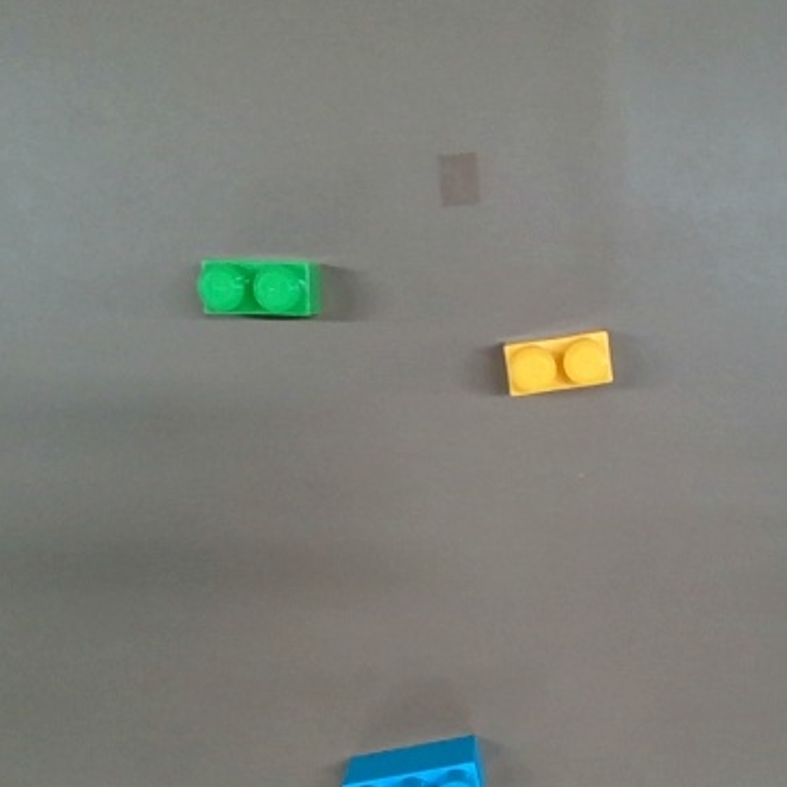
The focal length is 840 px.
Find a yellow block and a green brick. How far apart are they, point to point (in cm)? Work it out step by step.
Yellow block: at (575, 362), depth ~ 49.0 cm
Green brick: at (235, 287), depth ~ 47.2 cm
Offset across the image ~ 19.9 cm
Depth offset = 49.0 - 47.2 = 1.8 cm
Distance = sqrt(offset across the image**2 + depth offset**2) = sqrt(19.9**2 + 1.8**2) = 20.0 cm
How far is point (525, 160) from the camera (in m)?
0.505
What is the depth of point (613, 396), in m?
0.542
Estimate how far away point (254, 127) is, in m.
0.499
